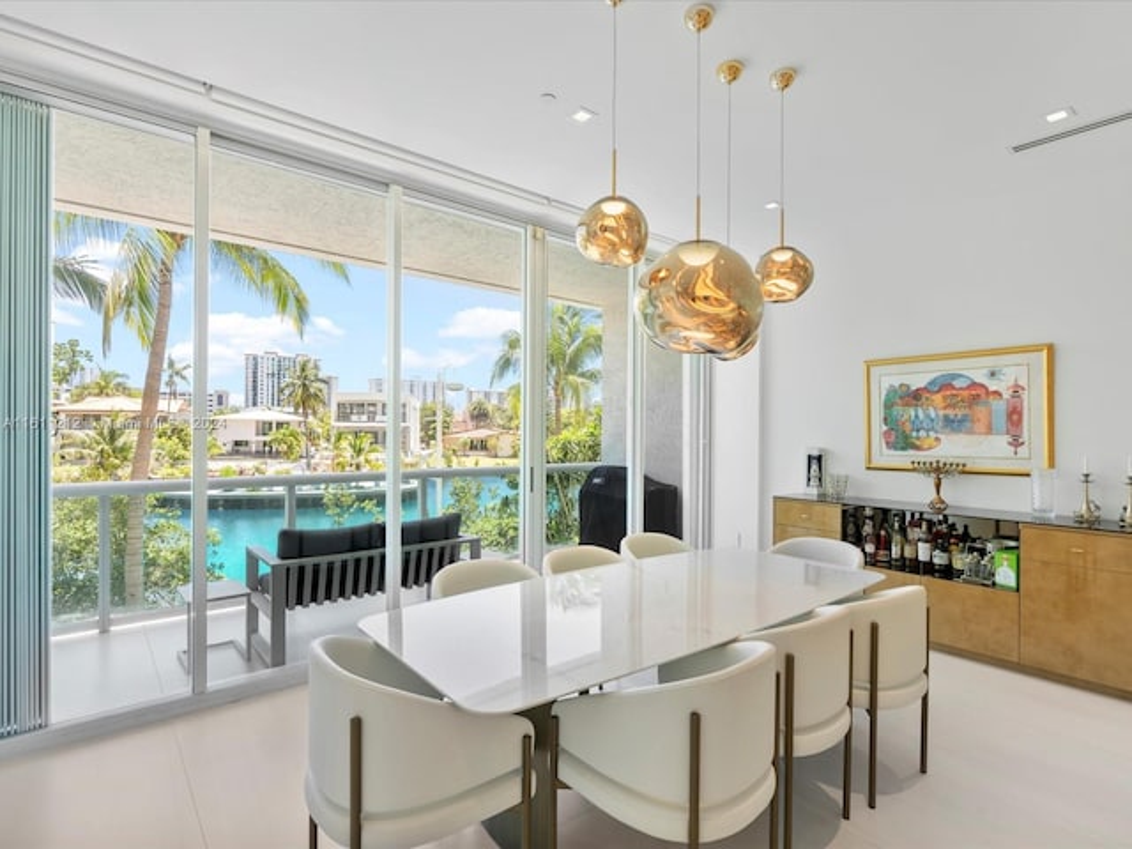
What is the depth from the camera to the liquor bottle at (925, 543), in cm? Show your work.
Opposite edges: (924, 518), (924, 575)
Physical size parallel to the image plane ~ 36.5 cm
Size in the image = 575 - 518 = 57 px
Focal length ~ 590 px
Distance from the camera = focal length * physical size / size in the image = 590 * 36.5 / 57 = 377.8 cm
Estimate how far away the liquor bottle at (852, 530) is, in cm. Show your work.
Opposite edges: (855, 506), (855, 546)
Physical size parallel to the image plane ~ 28.4 cm
Size in the image = 546 - 506 = 40 px
Distance from the camera = focal length * physical size / size in the image = 590 * 28.4 / 40 = 418.9 cm
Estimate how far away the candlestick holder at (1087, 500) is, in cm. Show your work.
Opposite edges: (1090, 471), (1083, 524)
Physical size parallel to the image plane ~ 29.7 cm
Size in the image = sqrt((1090 - 1083)**2 + (524 - 471)**2) = 53 px
Distance from the camera = focal length * physical size / size in the image = 590 * 29.7 / 53 = 330.6 cm
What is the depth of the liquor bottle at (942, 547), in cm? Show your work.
Opposite edges: (943, 516), (945, 578)
Physical size parallel to the image plane ~ 39.7 cm
Size in the image = sqrt((945 - 943)**2 + (578 - 516)**2) = 62 px
Distance from the camera = focal length * physical size / size in the image = 590 * 39.7 / 62 = 377.8 cm
